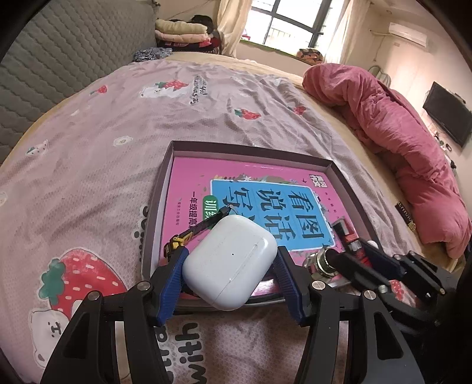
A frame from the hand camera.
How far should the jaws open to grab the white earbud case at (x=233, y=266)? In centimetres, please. 4.2 cm.
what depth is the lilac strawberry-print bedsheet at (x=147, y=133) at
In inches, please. 11.8 in.
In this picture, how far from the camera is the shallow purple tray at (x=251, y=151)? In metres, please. 0.288 m.
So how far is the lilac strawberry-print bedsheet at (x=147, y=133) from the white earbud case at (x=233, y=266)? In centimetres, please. 30.7 cm.
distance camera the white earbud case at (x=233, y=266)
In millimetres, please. 96 mm.
